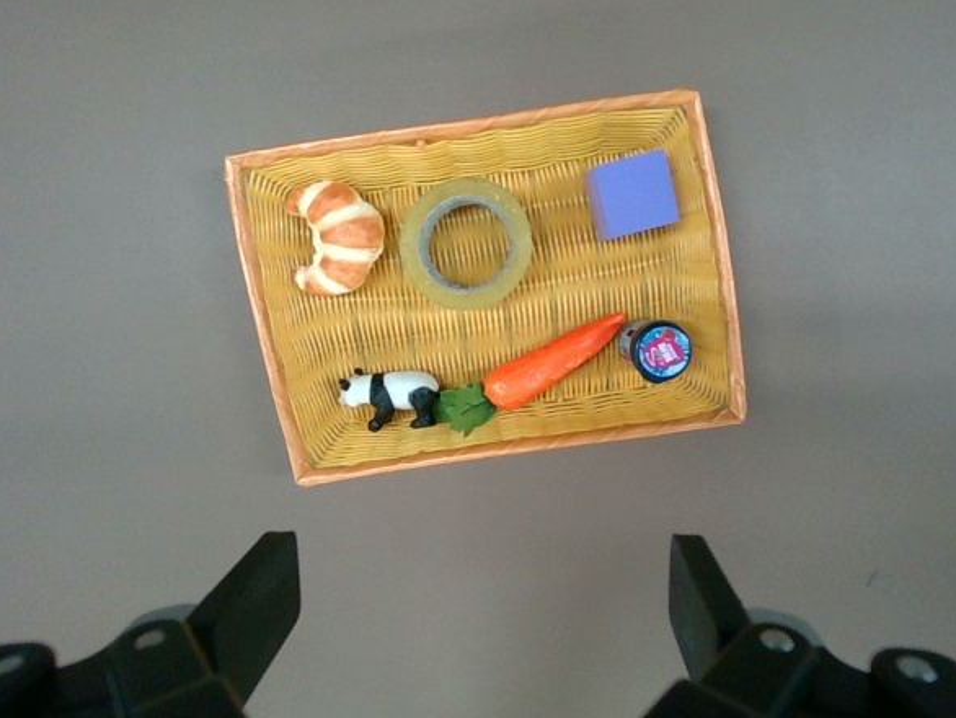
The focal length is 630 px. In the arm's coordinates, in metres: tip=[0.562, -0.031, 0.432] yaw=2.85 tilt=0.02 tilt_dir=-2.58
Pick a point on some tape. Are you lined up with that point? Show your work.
Tape: at (455, 195)
Where the gripper would land: (508, 369)
Gap right in the picture: about -0.039 m
Gap up in the picture: about 0.151 m
Picture right, in the arm's axes = (cos(yaw), sin(yaw)) = (cos(2.85), sin(2.85)) = (-0.958, 0.287)
Picture up, in the arm's axes = (-sin(yaw), cos(yaw)) = (-0.287, -0.958)
Move = gap right * picture right + gap up * picture up = -0.039 * (-0.958, 0.287) + 0.151 * (-0.287, -0.958) = (-0.006, -0.156) m
Target = tip + move = (0.562, -0.031) + (-0.006, -0.156) = (0.556, -0.187) m
Length of the move = sqrt((-0.006)^2 + (-0.156)^2) = 0.156 m
Lined up (within 0.02 m)? 0.156 >= 0.02, so no
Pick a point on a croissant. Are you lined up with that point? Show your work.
Croissant: at (346, 227)
Where the gripper would land: (508, 369)
Gap right in the picture: about -0.132 m
Gap up in the picture: about 0.126 m
Picture right, in the arm's axes = (cos(yaw), sin(yaw)) = (cos(2.85), sin(2.85)) = (-0.958, 0.287)
Picture up, in the arm's axes = (-sin(yaw), cos(yaw)) = (-0.287, -0.958)
Move = gap right * picture right + gap up * picture up = -0.132 * (-0.958, 0.287) + 0.126 * (-0.287, -0.958) = (0.090, -0.159) m
Target = tip + move = (0.562, -0.031) + (0.090, -0.159) = (0.652, -0.190) m
Length of the move = sqrt(0.090^2 + (-0.159)^2) = 0.183 m
Lined up (within 0.02 m)? 0.183 >= 0.02, so no
